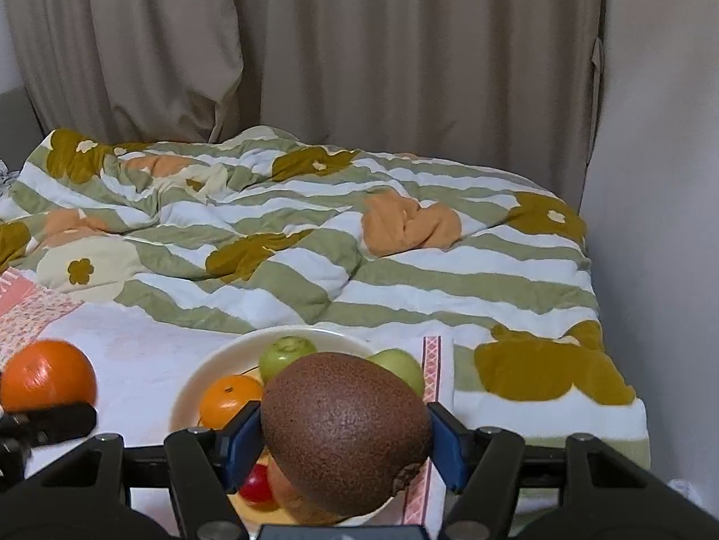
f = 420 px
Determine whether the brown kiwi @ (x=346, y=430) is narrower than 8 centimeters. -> yep
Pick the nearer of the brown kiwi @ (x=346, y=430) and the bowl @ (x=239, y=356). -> the brown kiwi
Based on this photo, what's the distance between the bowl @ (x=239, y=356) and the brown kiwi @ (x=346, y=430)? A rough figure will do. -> ~28 centimeters
